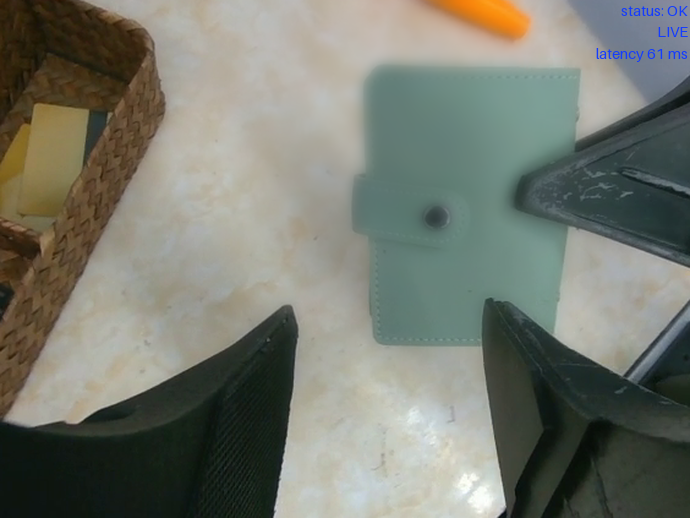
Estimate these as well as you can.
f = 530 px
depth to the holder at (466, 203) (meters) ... 0.190
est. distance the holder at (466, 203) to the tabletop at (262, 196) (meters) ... 0.267
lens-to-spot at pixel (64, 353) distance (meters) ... 0.370
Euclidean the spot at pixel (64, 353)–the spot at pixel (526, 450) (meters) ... 0.350
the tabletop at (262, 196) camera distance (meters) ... 0.432
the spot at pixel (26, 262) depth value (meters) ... 0.378
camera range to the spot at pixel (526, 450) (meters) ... 0.099
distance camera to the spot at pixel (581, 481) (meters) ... 0.071
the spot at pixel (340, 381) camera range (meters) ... 0.407
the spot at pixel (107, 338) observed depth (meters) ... 0.378
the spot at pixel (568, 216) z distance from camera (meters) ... 0.181
